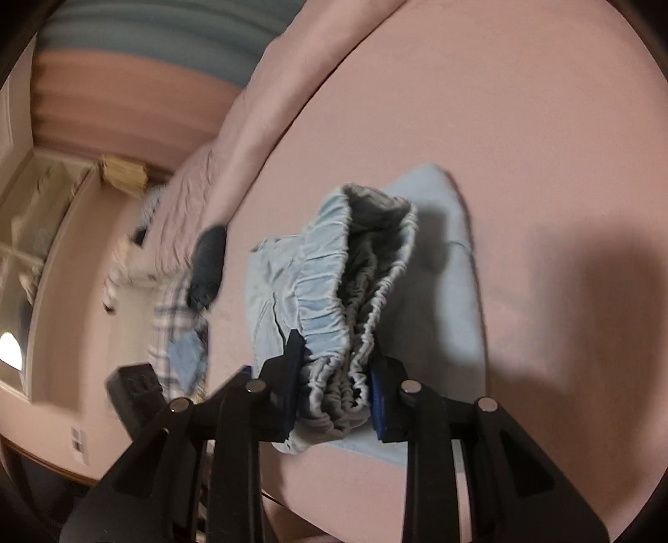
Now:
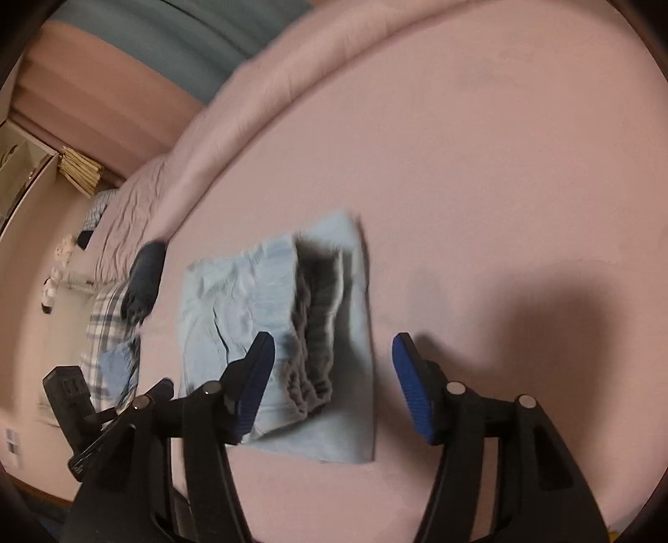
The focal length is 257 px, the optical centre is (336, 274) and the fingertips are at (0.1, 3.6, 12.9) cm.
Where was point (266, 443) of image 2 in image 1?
[345, 443]
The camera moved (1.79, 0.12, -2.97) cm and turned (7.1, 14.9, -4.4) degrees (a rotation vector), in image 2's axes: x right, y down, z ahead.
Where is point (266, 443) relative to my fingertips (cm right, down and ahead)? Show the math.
Same point in image 1: (345, 443)
Lens distortion: too large to triangulate
Depth by eye: about 15.3 cm
Right of the camera: about -5.1 cm
Down from the camera: about 12.4 cm
From the fingertips = (right, down, depth) - fingertips = (-5.1, 12.4, 15.3) - (0.1, 3.6, 12.9) = (-5.2, 8.8, 2.4) cm
Would closing now pinch that exact spot? no
